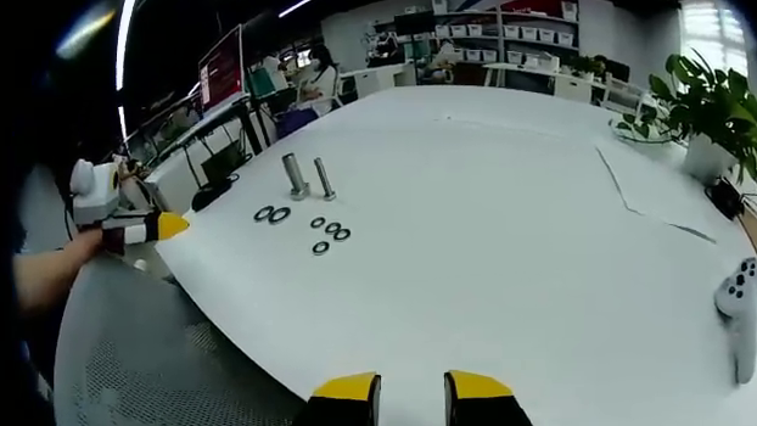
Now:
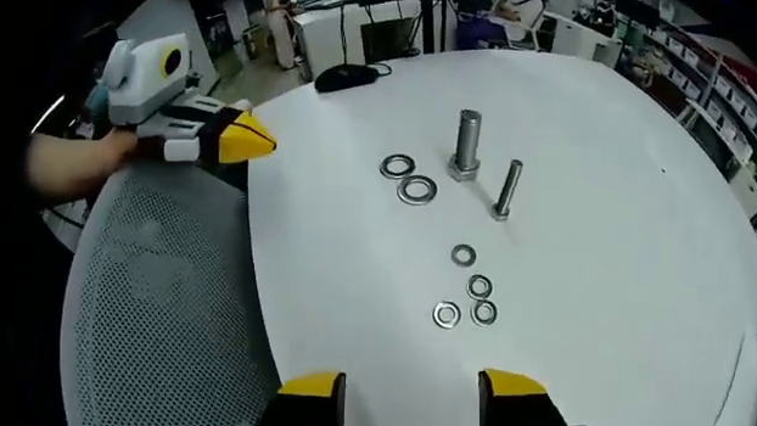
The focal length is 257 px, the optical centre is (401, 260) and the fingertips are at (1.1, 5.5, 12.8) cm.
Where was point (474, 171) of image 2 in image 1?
[306, 188]
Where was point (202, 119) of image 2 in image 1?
[139, 217]
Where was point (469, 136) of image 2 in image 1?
[292, 169]
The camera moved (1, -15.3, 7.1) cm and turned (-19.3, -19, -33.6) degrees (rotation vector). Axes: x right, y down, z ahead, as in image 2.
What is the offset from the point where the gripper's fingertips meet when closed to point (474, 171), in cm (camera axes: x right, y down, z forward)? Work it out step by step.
Same point in image 1: (306, 188)
Lens distortion: too large to triangulate
Depth ≈ 22.4 cm
Right of the camera ≈ 6.8 cm
Down from the camera ≈ -8.4 cm
Offset = (right, down, depth) - fingertips = (6.8, -8.4, 22.4) - (1.1, 5.5, 12.8) = (5.7, -13.9, 9.6) cm
Would the fingertips close on that exact spot? no
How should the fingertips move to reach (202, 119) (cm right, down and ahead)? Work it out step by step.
Same point in image 1: (139, 217)
Lens distortion: too large to triangulate
Depth ≈ 14.3 cm
Right of the camera ≈ -16.9 cm
Down from the camera ≈ -12.0 cm
Offset = (right, down, depth) - fingertips = (-16.9, -12.0, 14.3) - (1.1, 5.5, 12.8) = (-18.0, -17.5, 1.5) cm
Would the fingertips close on that exact spot? no
